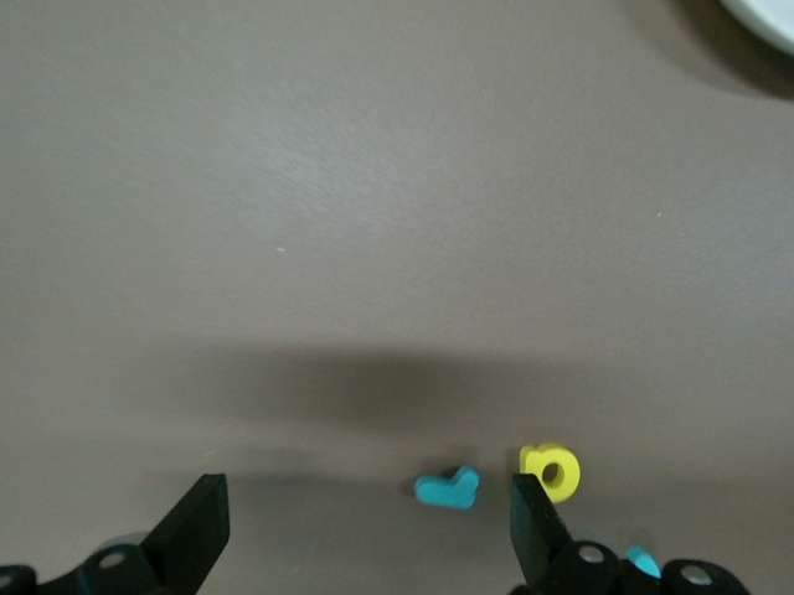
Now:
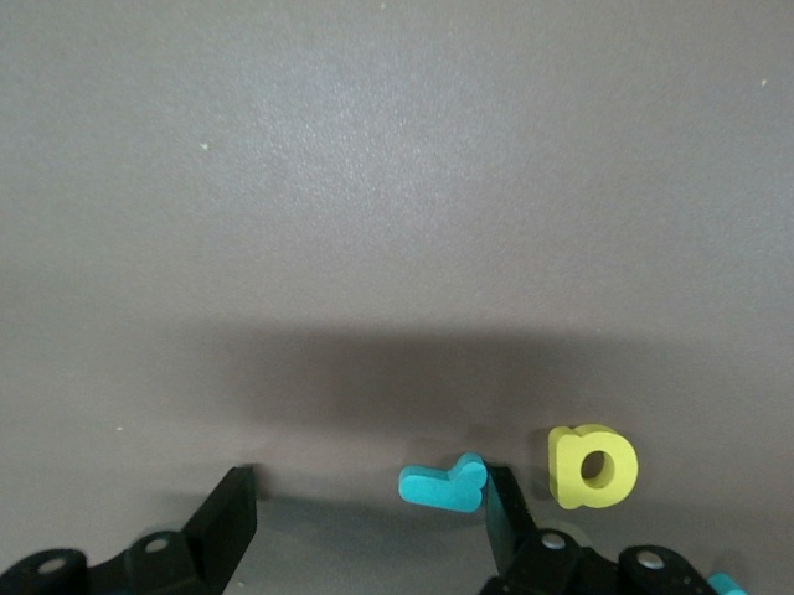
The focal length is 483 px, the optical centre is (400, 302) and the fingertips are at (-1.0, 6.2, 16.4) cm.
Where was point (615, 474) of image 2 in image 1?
[565, 478]
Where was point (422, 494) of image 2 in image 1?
[432, 497]
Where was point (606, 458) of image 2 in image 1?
[558, 467]
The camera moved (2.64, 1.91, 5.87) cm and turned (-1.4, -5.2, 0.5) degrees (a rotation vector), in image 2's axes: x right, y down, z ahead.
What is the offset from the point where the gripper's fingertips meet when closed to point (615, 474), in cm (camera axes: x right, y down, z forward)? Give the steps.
Match in image 1: (565, 478)
Lens distortion: small
Without the rotation = (565, 478) rotated by (1.4, 5.2, -0.5) degrees = (616, 469)
Shift in y = 469 - 474 = -5 px, too small to triangulate
Depth: about 14.4 cm
Right of the camera = (x - centre x) * depth / focal length = (615 - 400) * 14.4 / 483 = 6.4 cm
Down from the camera = (y - centre y) * depth / focal length = (474 - 302) * 14.4 / 483 = 5.1 cm
Offset = (right, down, depth) - fingertips = (6.4, 5.1, 14.4) - (-1.0, 6.2, 16.4) = (7.4, -1.1, -2.0) cm
If I closed now, would that point be between the fingertips? no
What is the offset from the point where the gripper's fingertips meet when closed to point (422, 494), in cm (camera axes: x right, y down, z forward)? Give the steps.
Match in image 1: (432, 497)
Lens distortion: small
Without the rotation = (432, 497) rotated by (1.4, 5.2, -0.5) degrees = (478, 485)
Shift in x = 478 - 422 = 56 px
Pixels from centre = 478 - 400 = 78 px
Depth = (focal length * move right - pixels from centre * move ahead) / shift = (483 * 2.64 - 78 * 5.87) / 56 = (1275.12 - 457.86) / 56 = 817.26 / 56 = 14.6 cm
Right of the camera = (x - centre x) * depth / focal length = (422 - 400) * 14.6 / 483 = 0.7 cm
Down from the camera = (y - centre y) * depth / focal length = (494 - 302) * 14.6 / 483 = 5.8 cm
Offset = (right, down, depth) - fingertips = (0.7, 5.8, 14.6) - (-1.0, 6.2, 16.4) = (1.7, -0.4, -1.8) cm
If I closed now, would that point be between the fingertips? yes
